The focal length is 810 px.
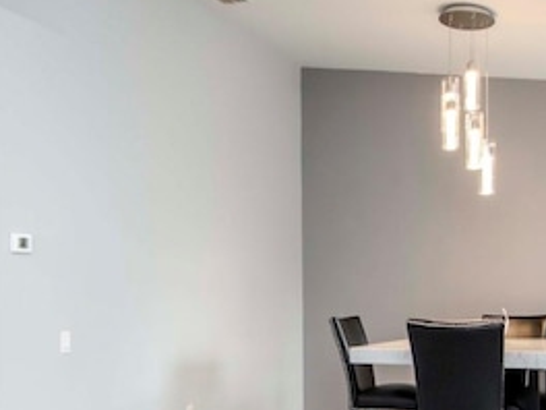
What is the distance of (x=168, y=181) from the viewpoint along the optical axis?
4871 mm

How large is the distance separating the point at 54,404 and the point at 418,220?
3.09m

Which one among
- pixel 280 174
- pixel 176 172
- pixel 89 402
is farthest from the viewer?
pixel 280 174

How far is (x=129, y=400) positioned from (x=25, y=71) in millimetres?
1811

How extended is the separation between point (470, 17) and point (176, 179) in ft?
6.13

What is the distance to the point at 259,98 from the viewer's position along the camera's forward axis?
5893 mm

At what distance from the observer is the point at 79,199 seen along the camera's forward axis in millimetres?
4164

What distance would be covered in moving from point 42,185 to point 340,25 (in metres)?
2.18

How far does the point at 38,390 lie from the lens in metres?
3.80

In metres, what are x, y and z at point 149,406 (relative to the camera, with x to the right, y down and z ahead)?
(-0.71, 1.16, 4.56)

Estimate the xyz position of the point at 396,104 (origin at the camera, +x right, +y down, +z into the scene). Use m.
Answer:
(0.89, -0.71, 6.12)

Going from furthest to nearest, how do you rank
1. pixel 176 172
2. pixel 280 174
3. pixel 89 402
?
pixel 280 174 > pixel 176 172 > pixel 89 402

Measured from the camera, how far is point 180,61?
199 inches

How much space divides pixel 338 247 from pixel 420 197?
2.39ft

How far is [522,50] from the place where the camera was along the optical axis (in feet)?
16.4

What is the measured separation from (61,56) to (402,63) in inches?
103

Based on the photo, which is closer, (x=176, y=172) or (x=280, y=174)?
(x=176, y=172)

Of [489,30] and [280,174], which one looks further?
[280,174]

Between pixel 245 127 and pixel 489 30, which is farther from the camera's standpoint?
pixel 245 127

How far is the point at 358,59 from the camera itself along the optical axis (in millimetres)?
5933

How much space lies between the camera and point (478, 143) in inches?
168

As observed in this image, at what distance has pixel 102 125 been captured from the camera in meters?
4.36

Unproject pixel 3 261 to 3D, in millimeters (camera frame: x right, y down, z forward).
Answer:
(-1240, 262, 3681)
